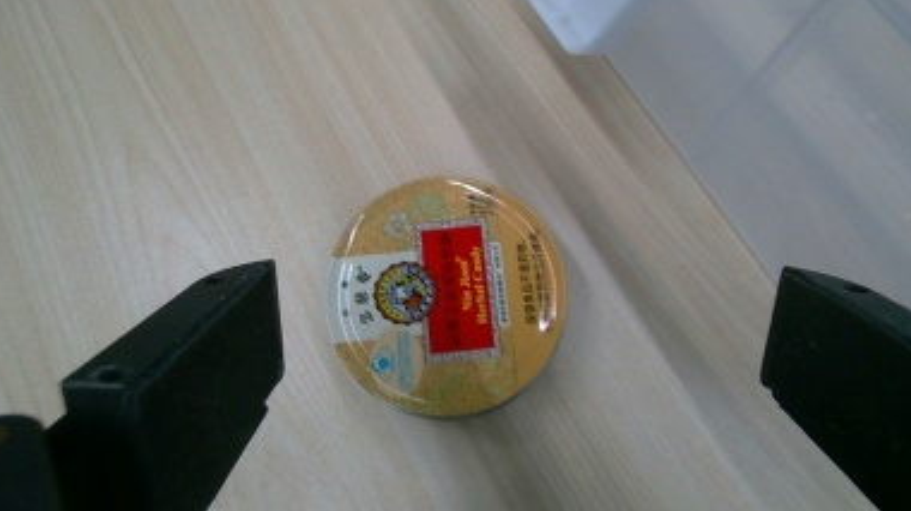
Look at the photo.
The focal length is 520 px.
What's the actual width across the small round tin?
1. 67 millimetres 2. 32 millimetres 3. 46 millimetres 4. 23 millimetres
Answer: 1
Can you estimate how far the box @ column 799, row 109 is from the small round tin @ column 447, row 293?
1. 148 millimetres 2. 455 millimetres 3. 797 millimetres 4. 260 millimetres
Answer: 1
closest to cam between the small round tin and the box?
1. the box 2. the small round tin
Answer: 2
